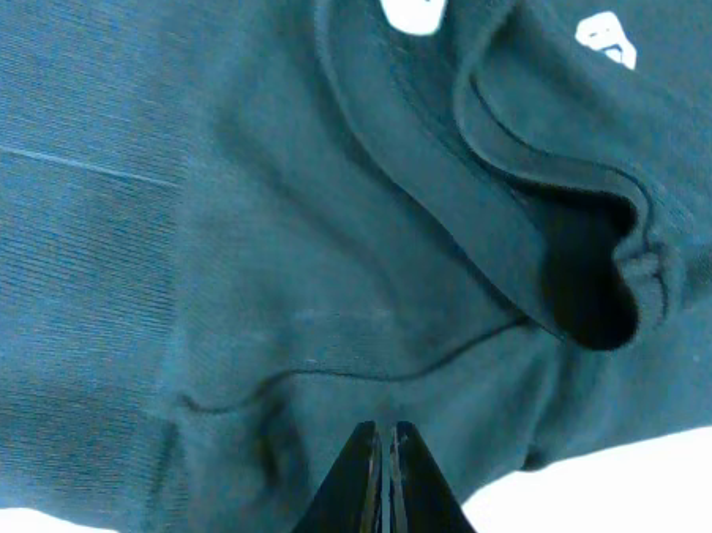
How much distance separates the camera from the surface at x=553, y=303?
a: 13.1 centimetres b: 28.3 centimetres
a

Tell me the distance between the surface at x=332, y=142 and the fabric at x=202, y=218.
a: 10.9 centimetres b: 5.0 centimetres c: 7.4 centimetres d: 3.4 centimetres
d

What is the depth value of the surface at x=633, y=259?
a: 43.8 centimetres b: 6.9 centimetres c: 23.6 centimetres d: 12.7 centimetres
d

